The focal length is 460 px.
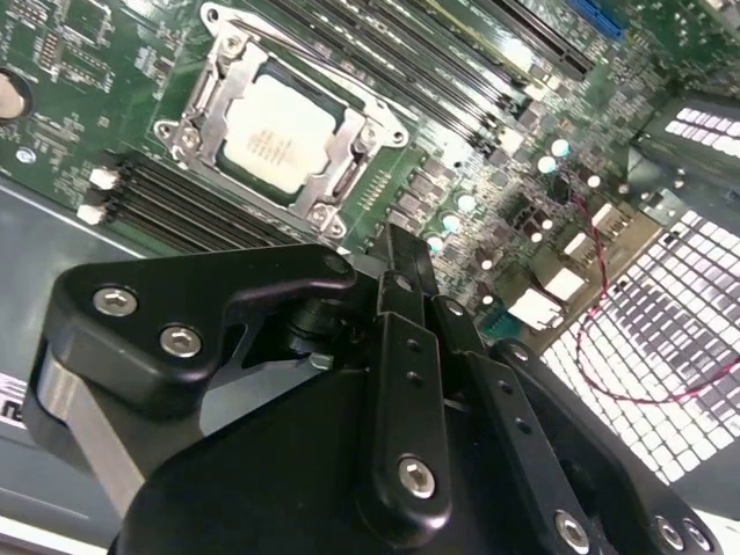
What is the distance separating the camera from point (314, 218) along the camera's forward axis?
0.233 metres

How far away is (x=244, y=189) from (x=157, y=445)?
0.587 ft

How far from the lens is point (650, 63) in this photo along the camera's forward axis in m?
0.204

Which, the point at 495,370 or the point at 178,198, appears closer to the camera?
the point at 495,370

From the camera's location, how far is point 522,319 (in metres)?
0.235

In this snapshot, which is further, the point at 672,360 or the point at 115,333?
the point at 672,360

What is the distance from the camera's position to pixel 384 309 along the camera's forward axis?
0.340 ft

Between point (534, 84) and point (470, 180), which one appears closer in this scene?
point (534, 84)

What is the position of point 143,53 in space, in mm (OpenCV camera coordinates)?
(-100, -99, 200)

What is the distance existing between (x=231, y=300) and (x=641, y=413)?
164 mm

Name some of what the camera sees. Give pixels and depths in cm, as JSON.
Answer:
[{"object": "cpu", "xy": [281, 131], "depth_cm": 20.9}]

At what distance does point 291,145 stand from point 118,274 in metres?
0.150

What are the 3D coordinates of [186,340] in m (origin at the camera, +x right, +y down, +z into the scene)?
(-0.028, 0.010, 0.071)

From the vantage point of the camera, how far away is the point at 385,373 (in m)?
0.080

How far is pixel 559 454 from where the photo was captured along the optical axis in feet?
0.325

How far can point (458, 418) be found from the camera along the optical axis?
9.0cm

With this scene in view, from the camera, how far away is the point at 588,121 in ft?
0.709

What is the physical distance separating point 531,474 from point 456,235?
18.2cm
